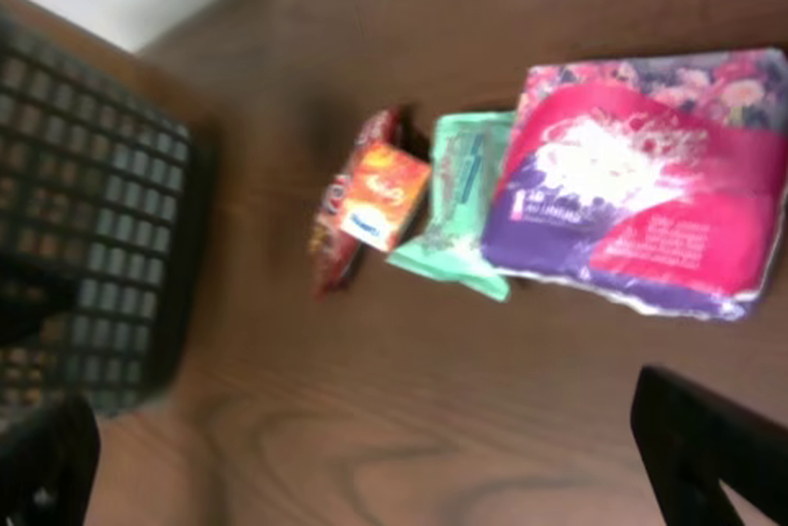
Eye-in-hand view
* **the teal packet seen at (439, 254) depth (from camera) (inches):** 13
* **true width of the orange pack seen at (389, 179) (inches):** 2
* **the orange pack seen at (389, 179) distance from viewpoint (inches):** 15
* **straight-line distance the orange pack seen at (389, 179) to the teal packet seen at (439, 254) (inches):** 3
